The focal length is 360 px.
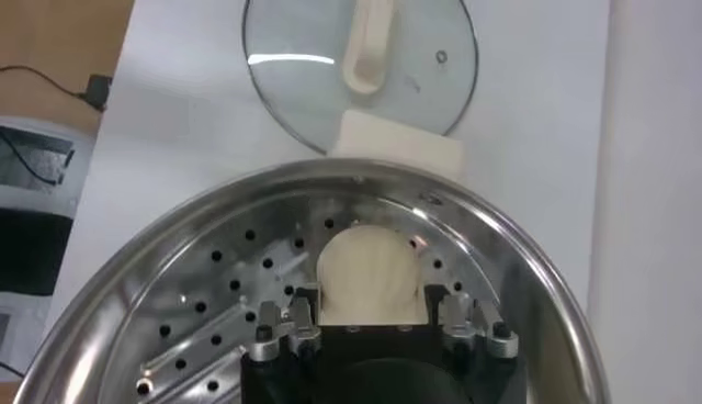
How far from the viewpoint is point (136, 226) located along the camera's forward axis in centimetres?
36.6

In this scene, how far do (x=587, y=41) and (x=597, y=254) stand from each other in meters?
0.29

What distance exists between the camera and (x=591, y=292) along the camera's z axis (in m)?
0.45

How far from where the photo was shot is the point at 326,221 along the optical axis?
263mm

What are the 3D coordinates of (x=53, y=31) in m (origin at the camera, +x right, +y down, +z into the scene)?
(-0.865, -0.510, 1.031)

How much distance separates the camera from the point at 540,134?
465 mm

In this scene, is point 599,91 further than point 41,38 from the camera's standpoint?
No

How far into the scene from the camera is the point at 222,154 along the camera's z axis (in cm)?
38.8

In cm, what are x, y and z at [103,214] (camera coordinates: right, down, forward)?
(-25.3, 0.6, 36.2)

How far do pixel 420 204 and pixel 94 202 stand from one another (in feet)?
1.07

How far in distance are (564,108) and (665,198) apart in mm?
173

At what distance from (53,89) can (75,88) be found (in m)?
0.06

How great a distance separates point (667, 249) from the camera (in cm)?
46.1

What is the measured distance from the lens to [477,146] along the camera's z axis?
445 mm

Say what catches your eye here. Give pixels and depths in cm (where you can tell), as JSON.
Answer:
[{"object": "baozi", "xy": [369, 264], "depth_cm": 23.9}, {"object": "steamer", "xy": [514, 258]}]

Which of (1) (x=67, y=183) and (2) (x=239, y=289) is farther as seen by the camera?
(1) (x=67, y=183)

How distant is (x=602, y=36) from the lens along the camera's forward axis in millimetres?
500

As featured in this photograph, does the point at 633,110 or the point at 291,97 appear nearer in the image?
the point at 291,97
